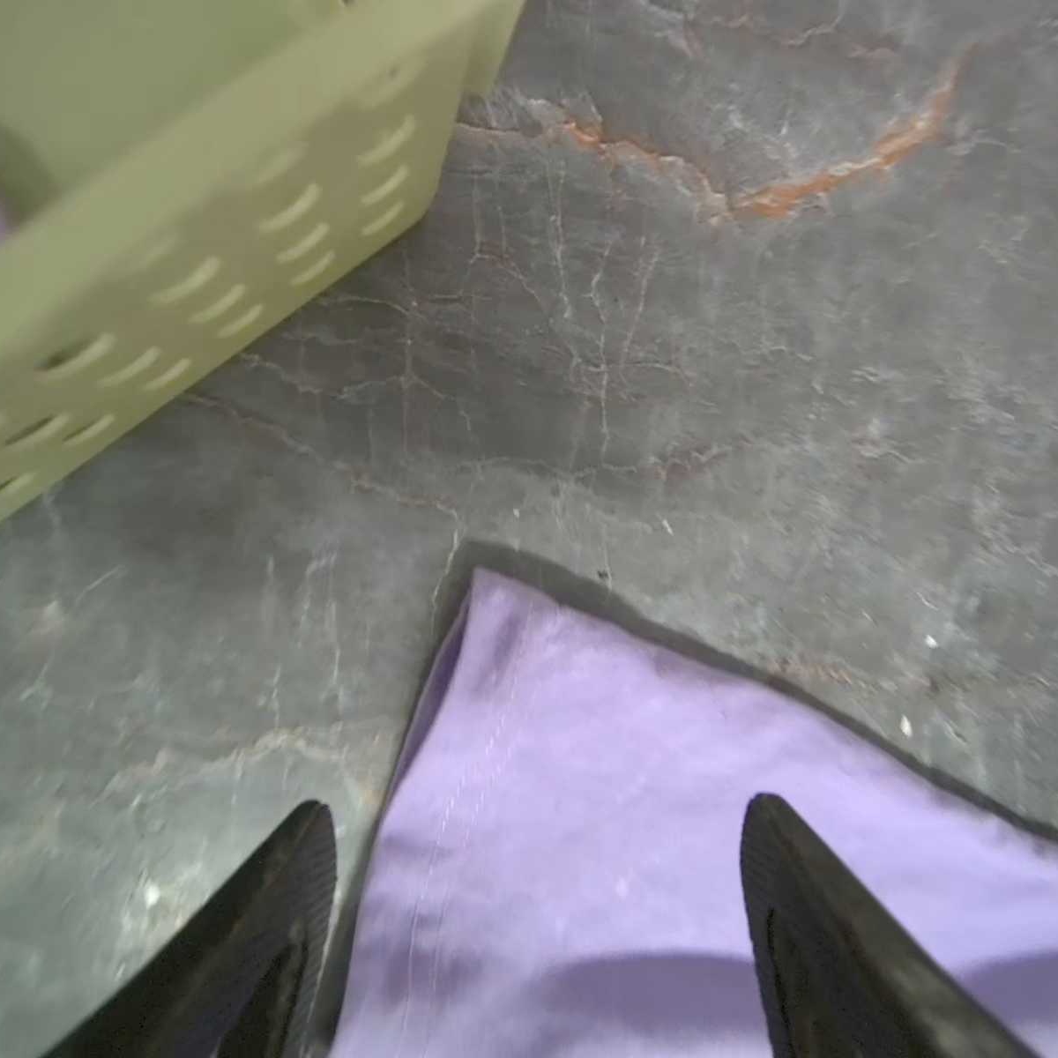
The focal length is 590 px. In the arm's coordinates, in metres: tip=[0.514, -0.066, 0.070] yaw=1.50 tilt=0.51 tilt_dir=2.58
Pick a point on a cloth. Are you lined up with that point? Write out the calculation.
Cloth: pixel (550, 931)
Going straight down, the gripper lands at: (482, 728)
Gap right in the image ≈ 0.019 m
Gap up in the image ≈ -0.052 m
Image right, in the arm's axes = (cos(yaw), sin(yaw)) = (cos(1.50), sin(1.50)) = (0.071, 0.997)
Image up, in the arm's axes = (-sin(yaw), cos(yaw)) = (-0.997, 0.071)
Move = gap right × image right + gap up × image up = 0.019 × (0.071, 0.997) + (-0.052) × (-0.997, 0.071) = (0.053, 0.015) m
Goal = tip + move = (0.514, -0.066) + (0.053, 0.015) = (0.567, -0.051) m
Distance to move = √(0.053² + 0.015²) = 0.055 m
Lined up (within 0.02 m)? 0.055 ≥ 0.02, so no
